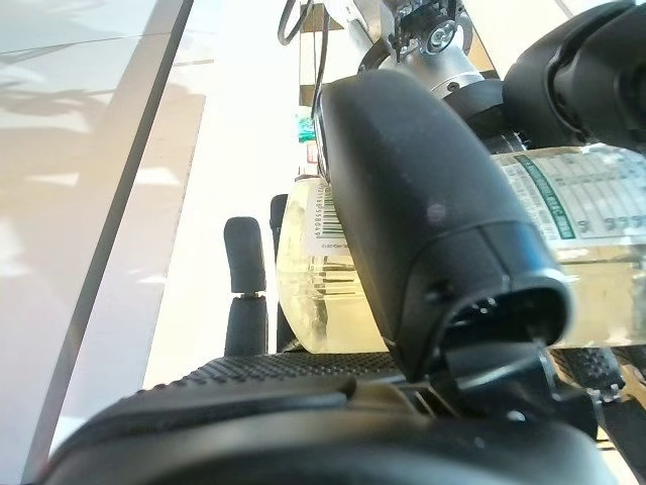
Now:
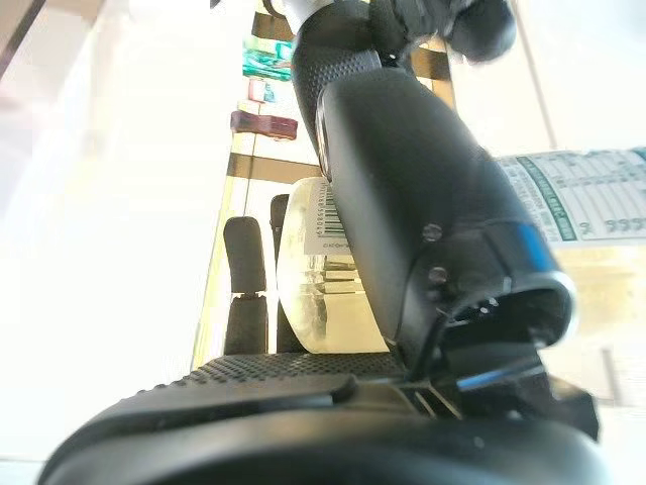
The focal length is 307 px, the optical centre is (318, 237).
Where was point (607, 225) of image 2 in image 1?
moved
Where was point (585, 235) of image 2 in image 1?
moved
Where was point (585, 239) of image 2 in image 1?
moved
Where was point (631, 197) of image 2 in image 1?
moved
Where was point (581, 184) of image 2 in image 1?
moved
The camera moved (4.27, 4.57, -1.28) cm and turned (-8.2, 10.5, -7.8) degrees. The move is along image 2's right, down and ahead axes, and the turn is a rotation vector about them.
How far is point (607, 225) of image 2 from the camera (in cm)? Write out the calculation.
In image 1: it moved, so can't triangulate
Estimated depth ≈ 7.7 cm
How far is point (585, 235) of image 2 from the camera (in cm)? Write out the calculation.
In image 1: it moved, so can't triangulate
Estimated depth ≈ 7.7 cm
